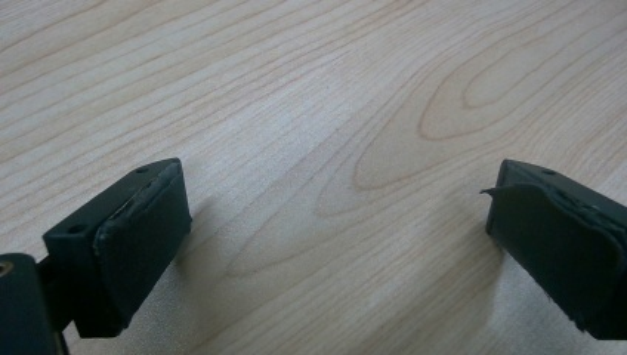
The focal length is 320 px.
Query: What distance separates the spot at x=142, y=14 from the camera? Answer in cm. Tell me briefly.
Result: The depth is 13.2 cm.
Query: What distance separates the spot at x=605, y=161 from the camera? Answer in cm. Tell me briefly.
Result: The depth is 10.6 cm.
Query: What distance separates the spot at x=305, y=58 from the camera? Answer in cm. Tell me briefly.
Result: The depth is 12.2 cm.
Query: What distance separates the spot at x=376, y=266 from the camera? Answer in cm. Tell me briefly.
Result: The depth is 9.3 cm.
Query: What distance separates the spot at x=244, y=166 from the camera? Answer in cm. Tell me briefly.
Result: The depth is 10.5 cm.
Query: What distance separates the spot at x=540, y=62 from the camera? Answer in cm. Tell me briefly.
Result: The depth is 12.2 cm.
